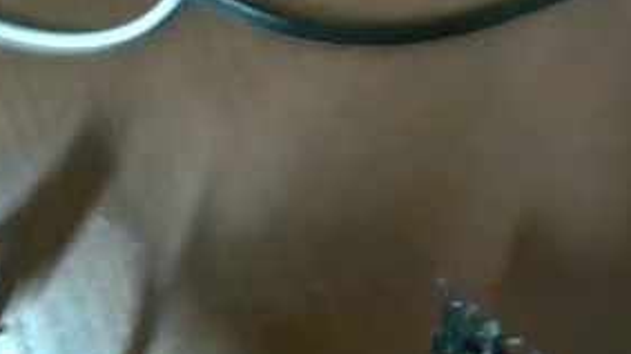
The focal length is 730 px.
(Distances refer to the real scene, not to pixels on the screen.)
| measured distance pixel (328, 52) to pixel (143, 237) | 2 inches |
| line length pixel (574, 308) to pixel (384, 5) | 3 inches |
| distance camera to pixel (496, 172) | 6 inches |
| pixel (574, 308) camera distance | 6 inches |
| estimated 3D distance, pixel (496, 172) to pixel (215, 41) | 2 inches |
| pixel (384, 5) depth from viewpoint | 6 inches |
